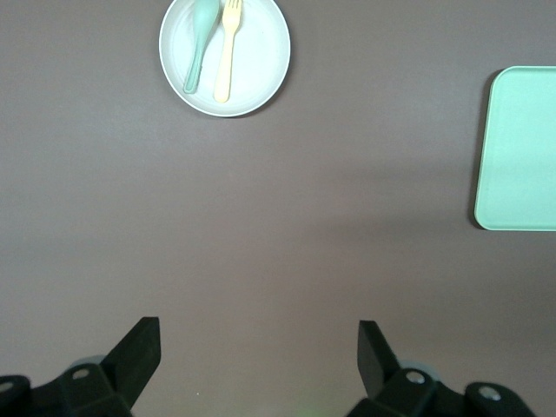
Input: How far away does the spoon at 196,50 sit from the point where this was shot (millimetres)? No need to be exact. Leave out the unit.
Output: 519
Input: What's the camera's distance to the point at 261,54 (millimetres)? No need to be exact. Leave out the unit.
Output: 527
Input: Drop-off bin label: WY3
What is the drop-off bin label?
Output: The drop-off bin label is WY3.
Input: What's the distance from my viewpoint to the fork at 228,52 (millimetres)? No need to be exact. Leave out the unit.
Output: 522
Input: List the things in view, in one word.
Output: Tableware
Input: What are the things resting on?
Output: A plain grey surface
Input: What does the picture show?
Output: A robot gripper's black jaws are over a grey surface with a white plate holding two utensils, and a mint-green tray-like item sits to the right.
